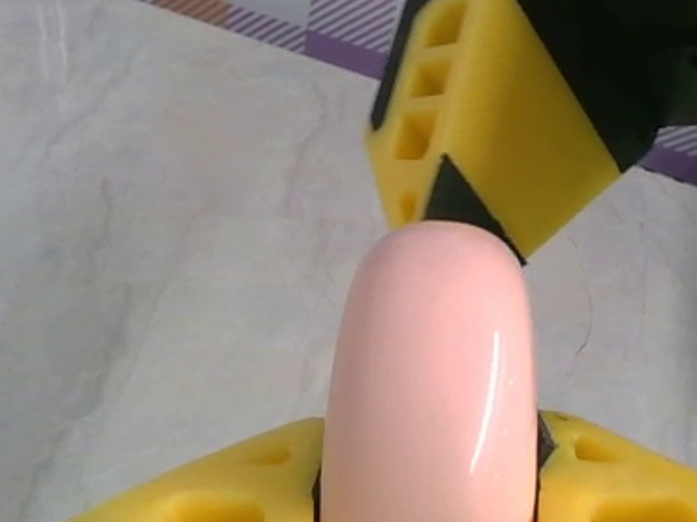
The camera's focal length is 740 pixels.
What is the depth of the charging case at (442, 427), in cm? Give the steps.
Real span ≈ 1.9 cm
Edge pixels: (325, 427), (538, 427)
Span in pixels = 538 − 325 = 213 px
Depth = focal length × real span / span in pixels = 740 × 1.9 / 213 = 6.6 cm
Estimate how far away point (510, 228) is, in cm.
13.8
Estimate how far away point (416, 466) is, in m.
0.06
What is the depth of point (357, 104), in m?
0.65
